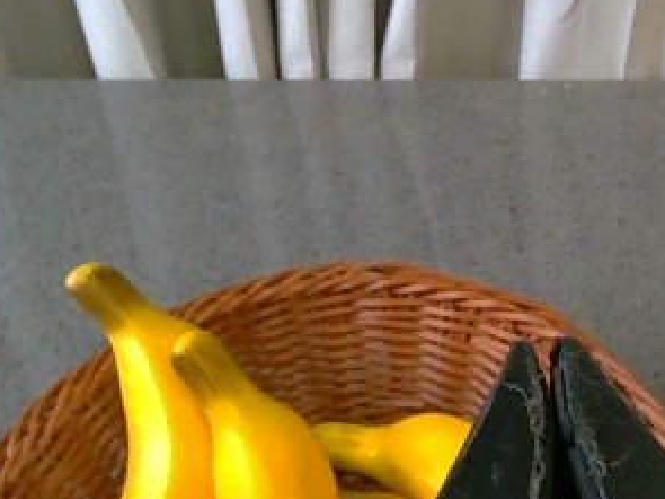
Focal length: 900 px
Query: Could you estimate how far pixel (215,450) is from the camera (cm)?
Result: It's roughly 30.4 cm from the lens.
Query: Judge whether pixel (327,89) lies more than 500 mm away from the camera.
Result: Yes
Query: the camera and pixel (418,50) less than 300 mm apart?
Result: No
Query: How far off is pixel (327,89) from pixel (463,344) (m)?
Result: I get 0.326 m.
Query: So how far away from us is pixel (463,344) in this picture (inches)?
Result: Around 14.3 in.
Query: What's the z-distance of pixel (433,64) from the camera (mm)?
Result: Its depth is about 644 mm.
